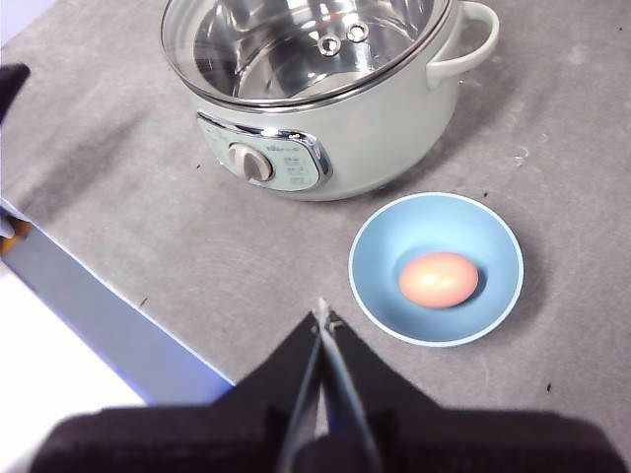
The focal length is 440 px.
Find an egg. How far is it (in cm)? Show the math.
Location: (437, 280)
Opposite edges: (398, 280), (477, 280)
Size in the image = 477 - 398 = 79 px
Physical size ≈ 5.8 cm
Depth = focal length · physical size / size in the image = 440 · 5.8 / 79 = 32.3 cm
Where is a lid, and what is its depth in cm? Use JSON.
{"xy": [248, 53], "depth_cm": 43.6}
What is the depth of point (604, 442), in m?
0.054
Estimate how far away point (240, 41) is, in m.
0.427
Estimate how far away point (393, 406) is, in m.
0.079
